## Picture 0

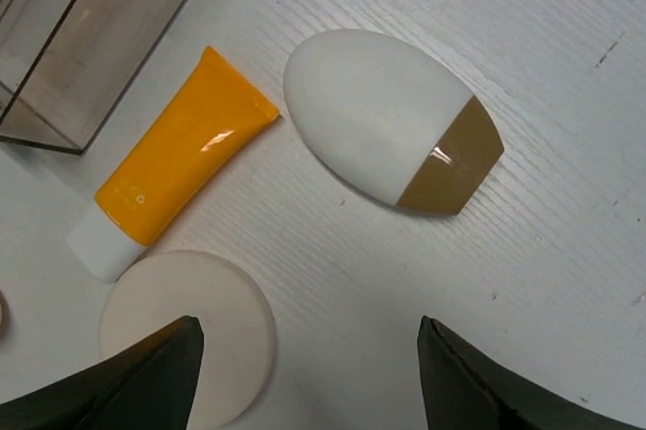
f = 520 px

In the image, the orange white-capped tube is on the left.
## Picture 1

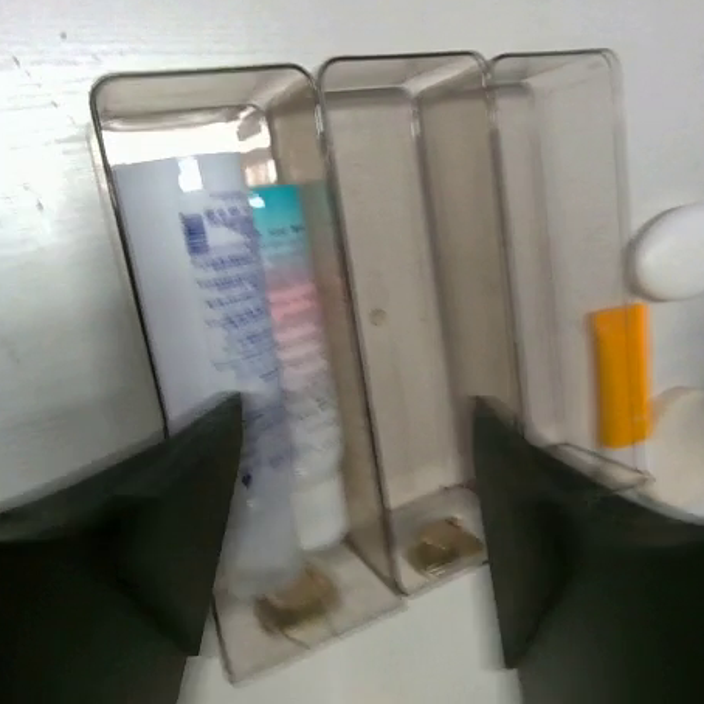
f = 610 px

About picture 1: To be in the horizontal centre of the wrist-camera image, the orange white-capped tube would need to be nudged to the left.
